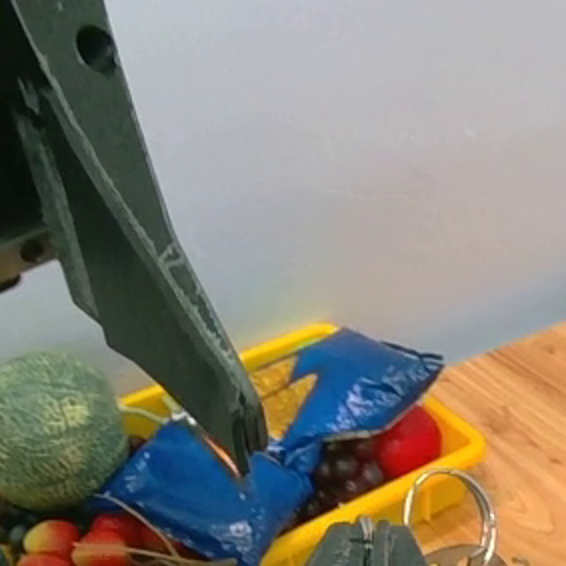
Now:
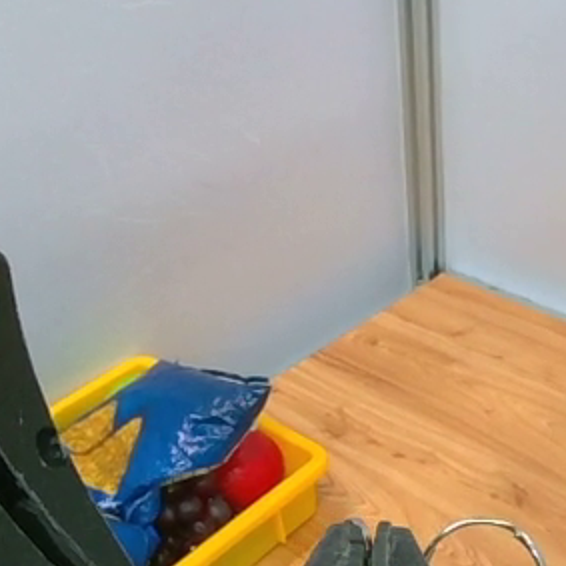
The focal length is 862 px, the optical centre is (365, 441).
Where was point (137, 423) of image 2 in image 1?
[312, 378]
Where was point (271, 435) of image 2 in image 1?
[434, 415]
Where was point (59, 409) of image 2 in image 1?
[245, 356]
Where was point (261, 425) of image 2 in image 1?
[426, 402]
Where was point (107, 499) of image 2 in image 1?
[272, 443]
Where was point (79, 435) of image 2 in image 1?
[257, 382]
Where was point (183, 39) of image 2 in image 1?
[421, 28]
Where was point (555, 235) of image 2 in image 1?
out of view
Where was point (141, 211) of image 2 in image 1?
[351, 186]
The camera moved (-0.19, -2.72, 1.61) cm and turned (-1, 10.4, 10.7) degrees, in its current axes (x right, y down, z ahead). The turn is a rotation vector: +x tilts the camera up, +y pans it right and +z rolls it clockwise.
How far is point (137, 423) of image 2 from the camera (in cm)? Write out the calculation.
Same point in image 1: (312, 378)
Lens distortion: small
Without the rotation = (312, 378) rotated by (1, -10.4, -10.7) degrees = (139, 387)
Shift in y = 387 - 423 = -36 px
Pixels from centre = 387 - 441 = -54 px
Depth = (focal length * move down - pixels from centre * move ahead) / shift = (862 * (-2.72) - (-54) * 1.61) / (-36) = (-2344.64 - (-86.94)) / (-36) = -2257.7 / (-36) = 62.7 cm
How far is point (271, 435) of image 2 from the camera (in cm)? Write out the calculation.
Same point in image 1: (434, 415)
Lens distortion: small
Without the rotation = (434, 415) rotated by (1, -10.4, -10.7) degrees = (271, 402)
Shift in y = 402 - 435 = -33 px
Pixels from centre = 402 - 441 = -39 px
Depth = (focal length * move down - pixels from centre * move ahead) / shift = (862 * (-2.72) - (-39) * 1.61) / (-33) = (-2344.64 - (-62.79)) / (-33) = -2281.85 / (-33) = 69.1 cm
